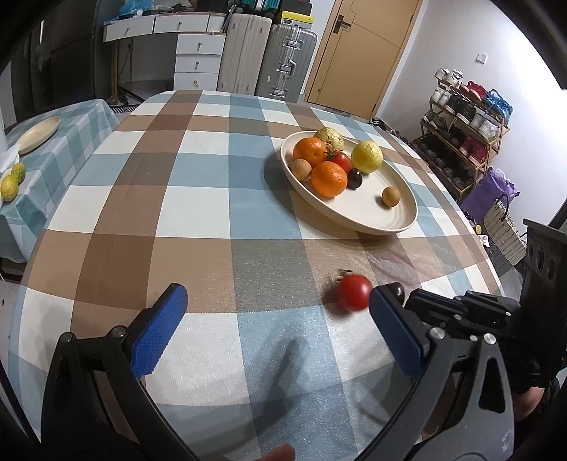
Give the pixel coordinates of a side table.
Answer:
(53, 149)

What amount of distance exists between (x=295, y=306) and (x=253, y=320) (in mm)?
34

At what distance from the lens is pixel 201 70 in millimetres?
1250

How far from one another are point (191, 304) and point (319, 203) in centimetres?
14.0

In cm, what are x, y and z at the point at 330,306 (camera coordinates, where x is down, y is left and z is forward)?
(6.7, -4.2, 16.1)

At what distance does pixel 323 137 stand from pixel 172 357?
0.29 m

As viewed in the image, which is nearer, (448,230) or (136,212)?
(136,212)

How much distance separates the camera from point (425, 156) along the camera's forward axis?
1396 millimetres

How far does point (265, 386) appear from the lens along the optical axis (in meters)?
0.11

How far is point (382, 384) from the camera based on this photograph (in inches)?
4.75

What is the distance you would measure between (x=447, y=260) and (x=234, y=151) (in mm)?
337

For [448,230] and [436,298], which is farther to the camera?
[448,230]

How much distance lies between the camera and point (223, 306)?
0.14 meters

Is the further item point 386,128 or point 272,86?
point 386,128

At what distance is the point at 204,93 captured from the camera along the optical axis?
16.15 inches

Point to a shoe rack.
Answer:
(467,117)

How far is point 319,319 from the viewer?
15.2cm

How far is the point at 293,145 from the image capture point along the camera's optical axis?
11.22 inches

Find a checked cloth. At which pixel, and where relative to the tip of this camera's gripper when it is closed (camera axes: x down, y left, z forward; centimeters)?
(198,213), offset (-4.3, 7.2, 6.0)

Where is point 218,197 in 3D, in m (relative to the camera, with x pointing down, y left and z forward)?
(-0.024, 0.059, 0.210)

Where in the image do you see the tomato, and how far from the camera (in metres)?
(353,292), 0.152 metres
